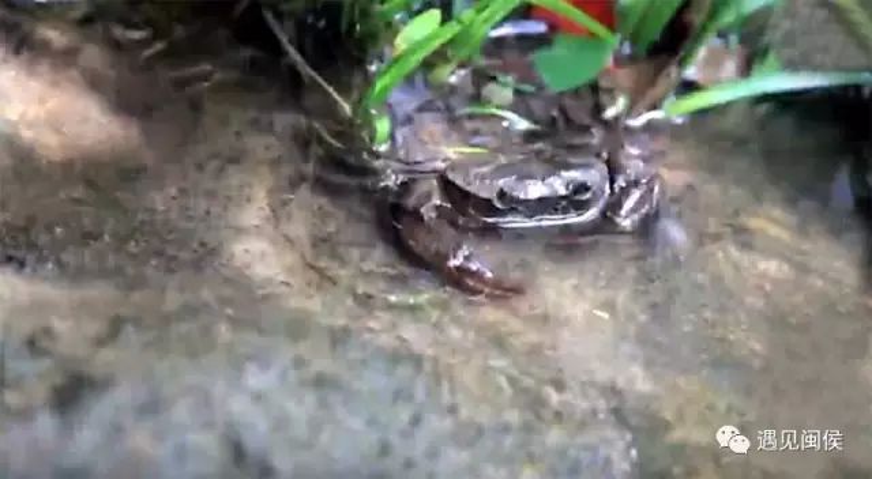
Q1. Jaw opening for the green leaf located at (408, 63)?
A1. 0.4 cm

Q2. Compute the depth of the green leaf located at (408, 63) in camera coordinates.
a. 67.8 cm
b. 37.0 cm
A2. b. 37.0 cm

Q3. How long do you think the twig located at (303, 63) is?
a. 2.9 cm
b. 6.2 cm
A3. a. 2.9 cm

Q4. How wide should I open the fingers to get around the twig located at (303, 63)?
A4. 0.2 cm

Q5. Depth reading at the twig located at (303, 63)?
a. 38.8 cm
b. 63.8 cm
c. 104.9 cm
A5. a. 38.8 cm

